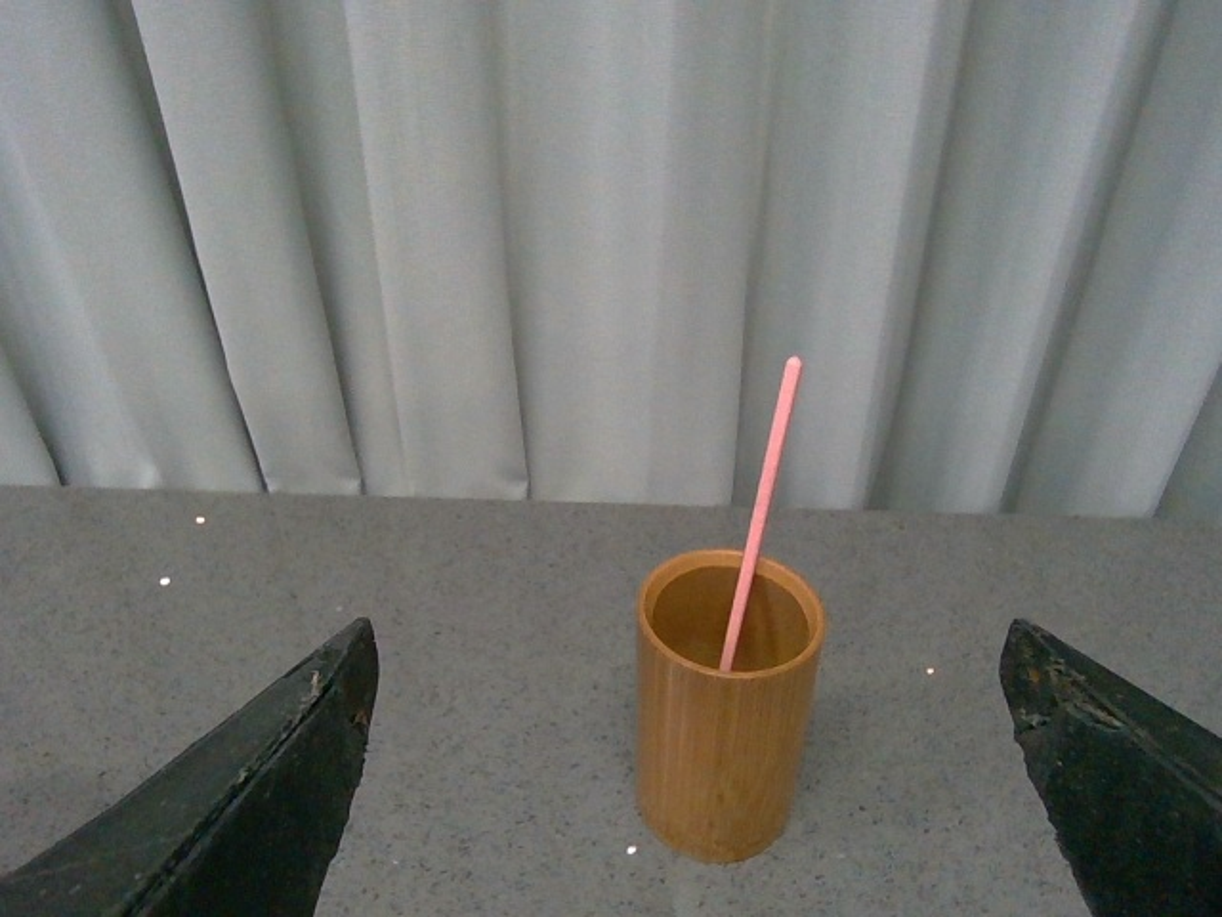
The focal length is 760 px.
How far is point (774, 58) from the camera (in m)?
0.49
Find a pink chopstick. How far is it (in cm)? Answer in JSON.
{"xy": [791, 377], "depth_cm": 34.8}
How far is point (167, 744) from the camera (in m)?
0.43
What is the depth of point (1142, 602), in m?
0.53
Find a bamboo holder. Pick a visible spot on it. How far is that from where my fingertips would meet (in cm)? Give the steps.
Where the fingertips would meet: at (671, 638), depth: about 10.0 cm
Bamboo holder: at (718, 734), depth: about 31.7 cm
Ahead = object depth - fingertip depth = 31.7 - 10.0 = 21.7 cm
Right of the fingertips: about 3.7 cm
Down from the fingertips: about 8.9 cm
Distance = sqrt(ahead^2 + right^2 + down^2) = sqrt(21.7^2 + 3.7^2 + 8.9^2) = 23.7 cm
